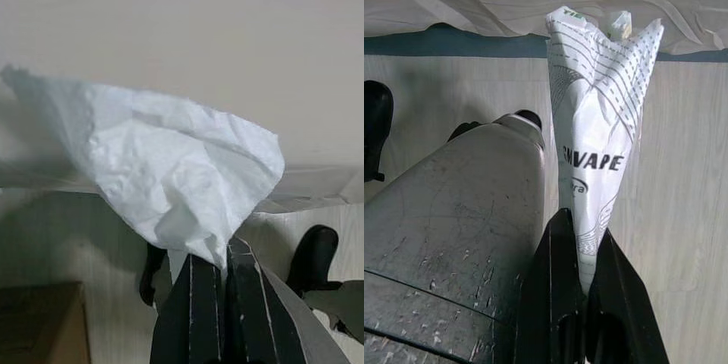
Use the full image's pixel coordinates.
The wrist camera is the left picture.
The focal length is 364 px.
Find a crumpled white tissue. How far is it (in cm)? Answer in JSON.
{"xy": [163, 172], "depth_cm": 8.5}
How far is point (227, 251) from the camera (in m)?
0.09
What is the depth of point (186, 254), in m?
0.09
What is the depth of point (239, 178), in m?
0.09
